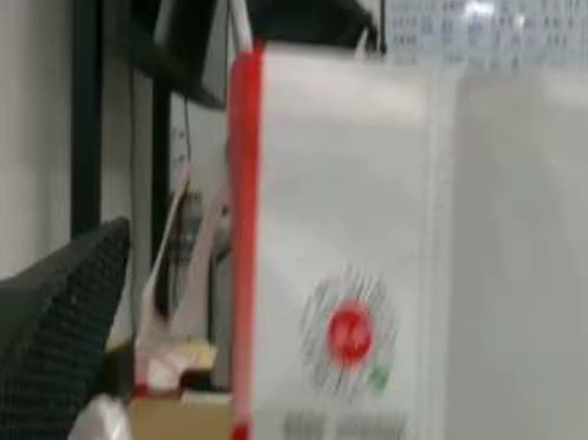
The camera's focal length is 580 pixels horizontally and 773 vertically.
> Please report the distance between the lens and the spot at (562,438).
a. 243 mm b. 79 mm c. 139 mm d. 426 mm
a
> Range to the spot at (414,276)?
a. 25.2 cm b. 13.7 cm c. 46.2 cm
a
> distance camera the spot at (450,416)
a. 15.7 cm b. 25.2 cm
b
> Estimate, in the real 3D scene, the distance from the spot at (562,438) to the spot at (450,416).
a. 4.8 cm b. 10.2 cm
a
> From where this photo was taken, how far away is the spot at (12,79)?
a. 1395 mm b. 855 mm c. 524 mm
b
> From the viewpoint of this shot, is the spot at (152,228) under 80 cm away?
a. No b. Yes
a
